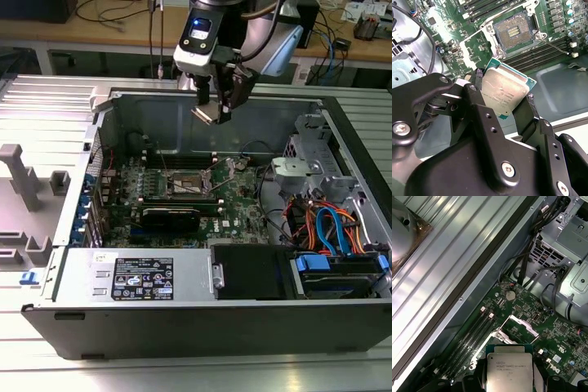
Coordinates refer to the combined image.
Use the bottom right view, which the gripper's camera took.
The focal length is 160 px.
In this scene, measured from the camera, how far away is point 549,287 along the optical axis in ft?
1.11

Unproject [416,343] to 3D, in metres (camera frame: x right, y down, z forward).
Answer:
(-0.082, 0.055, 0.182)

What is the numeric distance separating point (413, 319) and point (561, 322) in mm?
320

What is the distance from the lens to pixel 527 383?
14.5cm

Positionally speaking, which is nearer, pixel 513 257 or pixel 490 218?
pixel 513 257

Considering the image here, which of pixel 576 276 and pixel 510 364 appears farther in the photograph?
pixel 576 276

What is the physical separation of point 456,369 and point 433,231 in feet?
1.02

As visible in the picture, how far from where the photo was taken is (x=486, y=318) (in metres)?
0.33

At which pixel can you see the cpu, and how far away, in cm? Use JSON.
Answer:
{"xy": [509, 369], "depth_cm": 14.7}

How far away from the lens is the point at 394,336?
1.218 ft

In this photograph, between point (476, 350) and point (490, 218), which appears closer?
point (476, 350)

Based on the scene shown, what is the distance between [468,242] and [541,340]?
27.2 cm

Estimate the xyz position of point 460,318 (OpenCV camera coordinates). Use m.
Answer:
(-0.050, 0.042, 0.280)

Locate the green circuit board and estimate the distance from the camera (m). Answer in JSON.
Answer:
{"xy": [577, 339], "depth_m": 0.308}

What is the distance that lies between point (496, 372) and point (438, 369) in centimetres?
20.3

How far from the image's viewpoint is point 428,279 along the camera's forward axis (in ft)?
1.25

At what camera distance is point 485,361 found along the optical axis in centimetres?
15.0

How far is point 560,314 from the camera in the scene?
314 millimetres

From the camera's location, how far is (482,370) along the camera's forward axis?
5.21 inches
